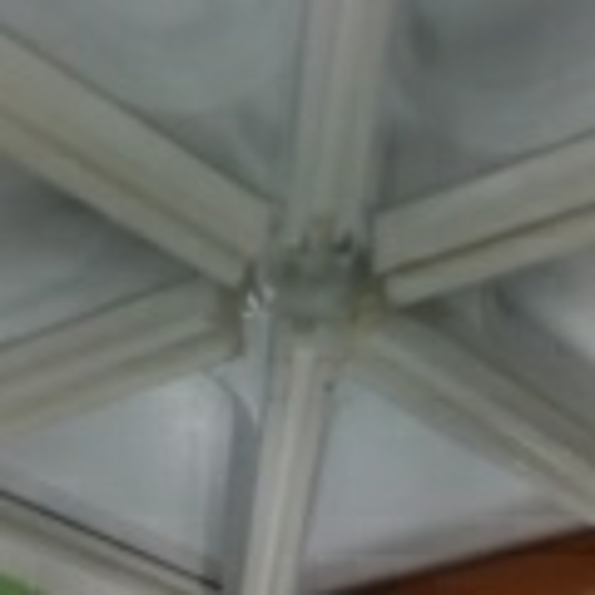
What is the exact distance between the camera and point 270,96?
91 mm

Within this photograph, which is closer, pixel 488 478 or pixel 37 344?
pixel 37 344

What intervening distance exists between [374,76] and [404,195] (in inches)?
0.67

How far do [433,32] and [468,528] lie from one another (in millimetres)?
92

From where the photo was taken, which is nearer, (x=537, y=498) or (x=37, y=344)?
(x=37, y=344)

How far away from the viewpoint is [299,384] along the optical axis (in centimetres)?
10.2

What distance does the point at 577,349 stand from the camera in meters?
0.116

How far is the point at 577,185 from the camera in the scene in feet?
0.281

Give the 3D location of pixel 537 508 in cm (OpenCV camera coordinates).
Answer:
(4.0, 3.5, 14.0)

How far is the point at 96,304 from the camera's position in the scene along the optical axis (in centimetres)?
10.9

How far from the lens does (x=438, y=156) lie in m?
0.094

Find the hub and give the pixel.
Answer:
[309,280]

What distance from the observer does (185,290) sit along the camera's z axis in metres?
0.097

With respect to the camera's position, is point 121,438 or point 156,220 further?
point 121,438

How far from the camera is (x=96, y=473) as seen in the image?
5.29 inches

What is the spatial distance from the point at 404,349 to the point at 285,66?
3.8 cm

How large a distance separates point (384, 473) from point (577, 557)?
39 mm

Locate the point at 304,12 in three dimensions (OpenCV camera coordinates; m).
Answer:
(-0.002, -0.035, 0.085)
